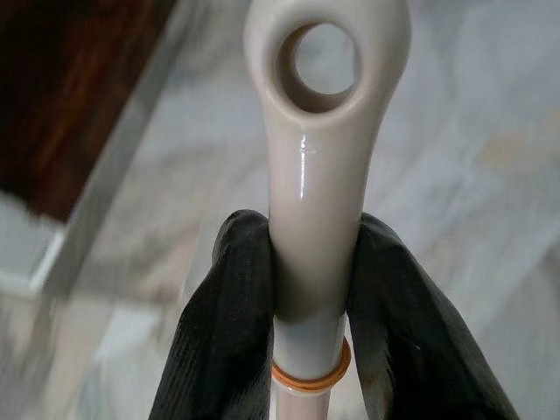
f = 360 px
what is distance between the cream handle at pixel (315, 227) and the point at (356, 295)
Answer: The segment joining the cream handle at pixel (315, 227) and the point at (356, 295) has a length of 1.7 centimetres.
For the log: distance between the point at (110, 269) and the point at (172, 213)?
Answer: The distance separating the point at (110, 269) and the point at (172, 213) is roughly 20.5 centimetres.
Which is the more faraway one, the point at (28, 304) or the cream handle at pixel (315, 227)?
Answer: Out of the point at (28, 304) and the cream handle at pixel (315, 227), the one further from the camera is the point at (28, 304).
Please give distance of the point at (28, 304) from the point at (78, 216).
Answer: The real-world distance between the point at (28, 304) and the point at (78, 216) is approximately 26.4 centimetres.
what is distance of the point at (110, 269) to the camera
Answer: The estimated depth of the point at (110, 269) from the camera is 88.8 centimetres.
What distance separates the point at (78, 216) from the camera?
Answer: The estimated depth of the point at (78, 216) from the camera is 88.7 centimetres.
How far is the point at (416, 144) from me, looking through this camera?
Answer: The scene depth at the point at (416, 144) is 86.3 centimetres.
